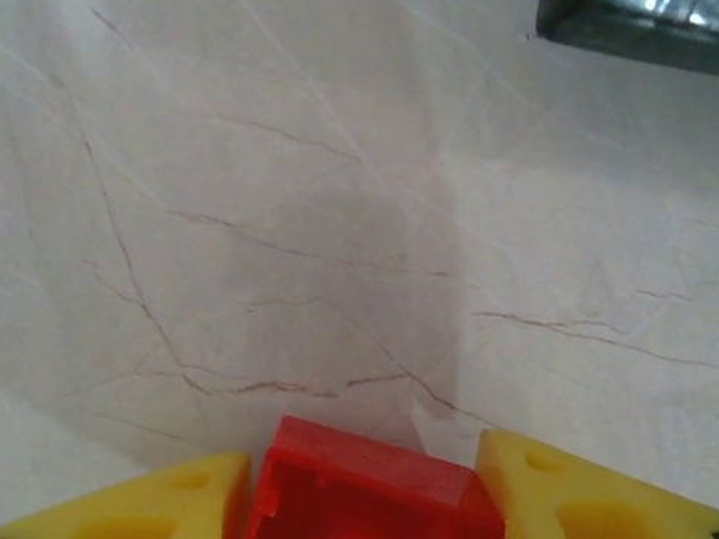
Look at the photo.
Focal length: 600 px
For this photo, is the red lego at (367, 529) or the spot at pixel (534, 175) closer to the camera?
The red lego at (367, 529) is closest.

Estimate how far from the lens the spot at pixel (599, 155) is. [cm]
10.1 centimetres.

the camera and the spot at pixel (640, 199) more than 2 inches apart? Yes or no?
yes

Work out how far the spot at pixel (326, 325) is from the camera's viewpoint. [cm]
Estimated at 9.8 centimetres.

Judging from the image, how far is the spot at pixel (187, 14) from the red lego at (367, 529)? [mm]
approx 83 millimetres

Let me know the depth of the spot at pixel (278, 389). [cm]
Roughly 9.7 centimetres from the viewpoint.

